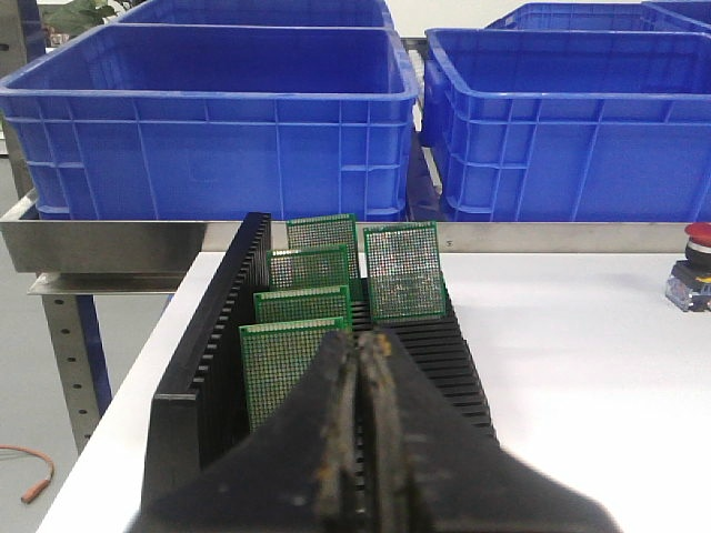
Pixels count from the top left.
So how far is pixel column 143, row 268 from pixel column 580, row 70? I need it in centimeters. ~64.2cm
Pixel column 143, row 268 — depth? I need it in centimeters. ~59.8cm
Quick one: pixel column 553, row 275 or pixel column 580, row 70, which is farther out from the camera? Pixel column 580, row 70
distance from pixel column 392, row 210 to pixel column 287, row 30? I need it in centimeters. ~33.6cm
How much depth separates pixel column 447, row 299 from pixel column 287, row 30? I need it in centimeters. ~31.8cm
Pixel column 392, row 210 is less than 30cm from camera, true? Nope
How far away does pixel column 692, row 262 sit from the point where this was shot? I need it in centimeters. ~49.1cm
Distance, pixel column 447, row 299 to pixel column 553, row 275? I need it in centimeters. ~17.7cm
